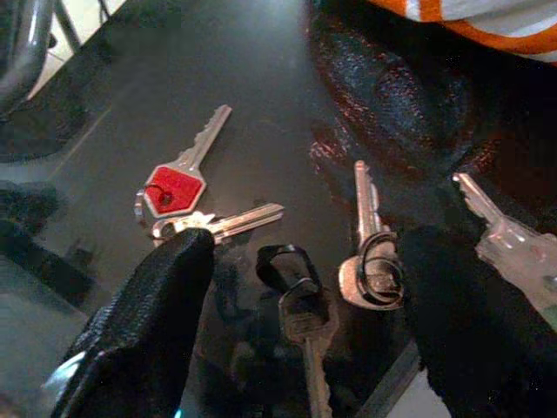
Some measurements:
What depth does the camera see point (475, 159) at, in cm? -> 14.1 cm.
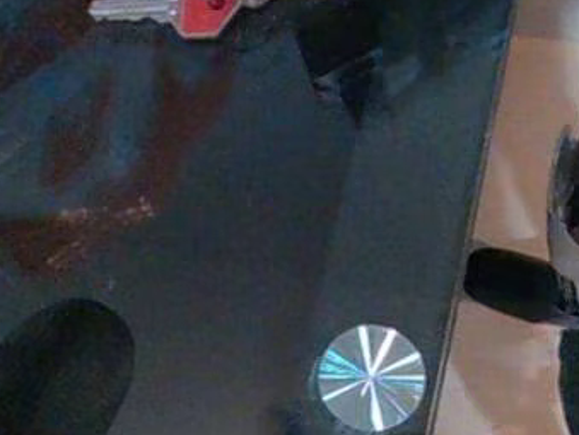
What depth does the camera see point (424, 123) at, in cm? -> 21.6 cm.
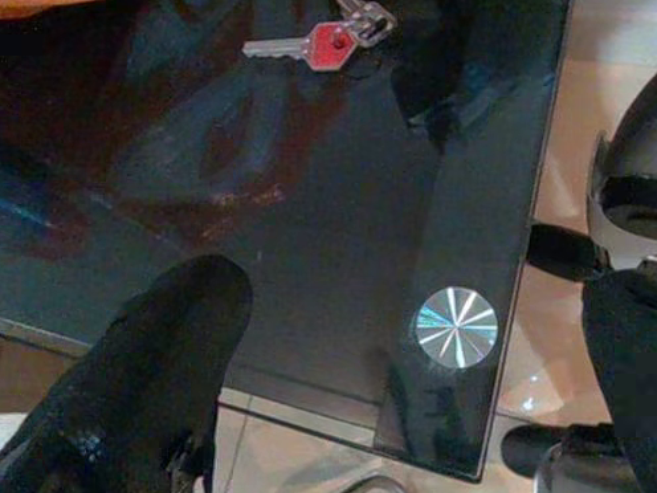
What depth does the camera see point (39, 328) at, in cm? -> 25.4 cm.
